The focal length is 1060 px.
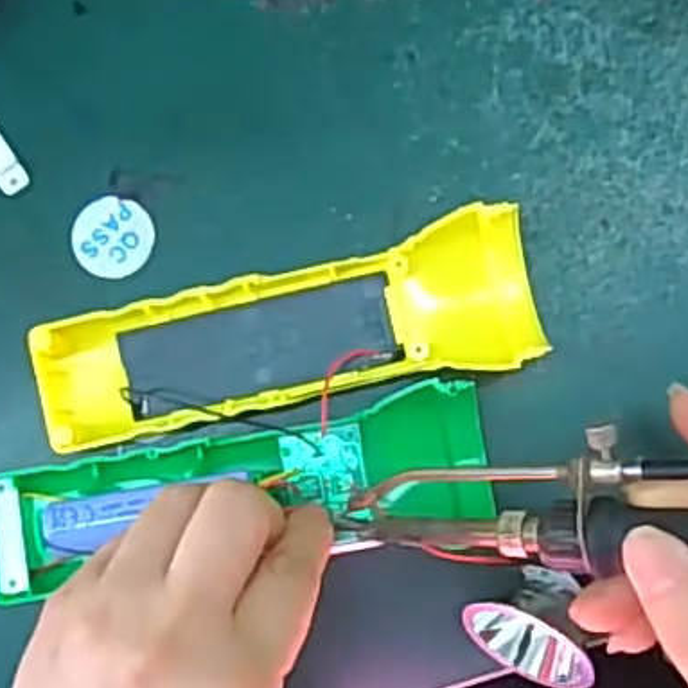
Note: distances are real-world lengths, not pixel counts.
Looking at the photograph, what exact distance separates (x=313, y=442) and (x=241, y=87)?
5.11 inches

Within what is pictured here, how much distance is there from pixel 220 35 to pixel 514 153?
110 mm

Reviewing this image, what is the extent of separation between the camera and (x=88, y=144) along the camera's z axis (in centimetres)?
37.4

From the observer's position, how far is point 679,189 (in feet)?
1.20

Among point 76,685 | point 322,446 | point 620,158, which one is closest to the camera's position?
point 76,685

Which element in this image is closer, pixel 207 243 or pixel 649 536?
pixel 649 536

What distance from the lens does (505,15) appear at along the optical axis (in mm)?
373

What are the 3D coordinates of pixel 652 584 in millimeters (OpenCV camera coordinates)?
(78, 60, 261)

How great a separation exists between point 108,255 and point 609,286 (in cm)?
17.2

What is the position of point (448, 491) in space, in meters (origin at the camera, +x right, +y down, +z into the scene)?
(0.035, 0.049, 0.351)

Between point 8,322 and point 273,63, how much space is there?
0.418ft

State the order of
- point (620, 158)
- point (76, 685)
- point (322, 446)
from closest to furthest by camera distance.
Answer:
1. point (76, 685)
2. point (322, 446)
3. point (620, 158)

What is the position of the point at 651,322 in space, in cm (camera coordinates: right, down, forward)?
(10.5, -0.7, 36.1)

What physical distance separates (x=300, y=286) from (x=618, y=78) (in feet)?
0.44

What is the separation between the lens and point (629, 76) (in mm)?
370

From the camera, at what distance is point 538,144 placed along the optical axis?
0.37 m

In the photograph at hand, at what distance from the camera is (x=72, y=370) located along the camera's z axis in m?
0.35

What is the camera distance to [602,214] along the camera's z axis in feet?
1.20

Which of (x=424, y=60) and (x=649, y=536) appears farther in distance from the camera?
(x=424, y=60)

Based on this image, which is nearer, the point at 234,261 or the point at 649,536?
the point at 649,536

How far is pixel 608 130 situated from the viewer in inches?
14.49

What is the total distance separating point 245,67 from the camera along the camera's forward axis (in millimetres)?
375

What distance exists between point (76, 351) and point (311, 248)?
86 mm
